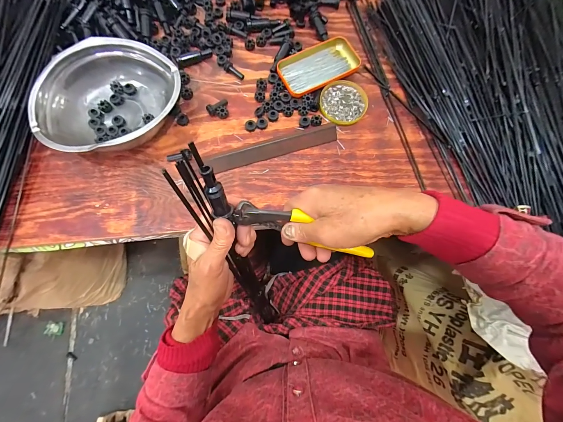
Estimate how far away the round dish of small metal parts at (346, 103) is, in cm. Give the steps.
Edge pixels: (319, 103), (368, 103)
Physical size ≈ 8.7 cm
Size in the image = 368 - 319 = 49 px
Focal length ≈ 260 px
Depth = focal length × physical size / size in the image = 260 × 8.7 / 49 = 46.2 cm
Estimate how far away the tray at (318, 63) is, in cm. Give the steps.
Edge pixels: (282, 83), (354, 50)
Physical size ≈ 14.4 cm
Size in the image = √((354 - 282)² + (83 - 50)²) = 79 px
Depth = focal length × physical size / size in the image = 260 × 14.4 / 79 = 47.4 cm
